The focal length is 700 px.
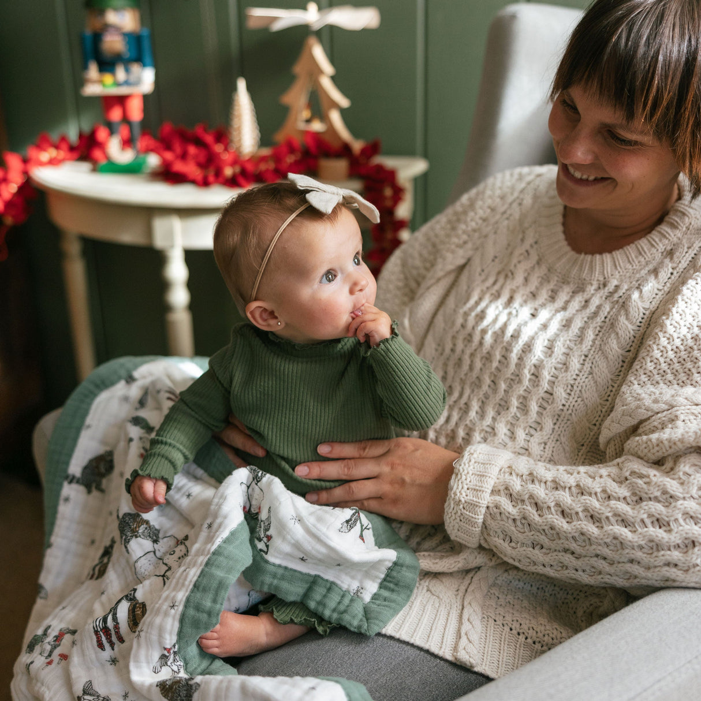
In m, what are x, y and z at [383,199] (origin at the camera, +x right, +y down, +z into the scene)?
(0.08, -0.35, 1.63)

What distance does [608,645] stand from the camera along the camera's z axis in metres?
0.65

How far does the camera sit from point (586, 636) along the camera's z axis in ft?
2.21

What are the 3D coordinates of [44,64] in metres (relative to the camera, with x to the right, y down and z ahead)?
(-0.95, -0.89, 2.17)

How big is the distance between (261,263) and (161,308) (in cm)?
157

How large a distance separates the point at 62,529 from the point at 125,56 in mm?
1227

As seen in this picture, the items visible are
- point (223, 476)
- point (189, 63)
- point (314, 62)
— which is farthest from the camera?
point (189, 63)

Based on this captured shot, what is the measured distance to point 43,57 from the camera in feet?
7.11

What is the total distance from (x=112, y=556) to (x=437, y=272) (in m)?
0.69

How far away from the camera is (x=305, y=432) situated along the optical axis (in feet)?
3.18

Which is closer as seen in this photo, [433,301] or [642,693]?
[642,693]

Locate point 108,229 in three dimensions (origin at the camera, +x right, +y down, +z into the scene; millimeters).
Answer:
(-576, -289, 1661)

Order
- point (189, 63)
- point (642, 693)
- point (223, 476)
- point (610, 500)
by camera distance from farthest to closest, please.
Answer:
point (189, 63), point (223, 476), point (610, 500), point (642, 693)

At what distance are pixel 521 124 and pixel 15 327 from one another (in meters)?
1.67

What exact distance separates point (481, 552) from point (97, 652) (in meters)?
0.51

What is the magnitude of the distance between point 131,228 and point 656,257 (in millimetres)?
1149

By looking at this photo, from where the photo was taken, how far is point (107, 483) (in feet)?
3.76

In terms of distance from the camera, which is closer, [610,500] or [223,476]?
[610,500]

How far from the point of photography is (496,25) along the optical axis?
1396 mm

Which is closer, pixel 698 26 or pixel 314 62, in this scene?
pixel 698 26

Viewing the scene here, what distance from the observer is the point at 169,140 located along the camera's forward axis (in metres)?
1.78

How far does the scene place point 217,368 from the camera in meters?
1.01

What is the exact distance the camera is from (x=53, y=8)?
211 centimetres
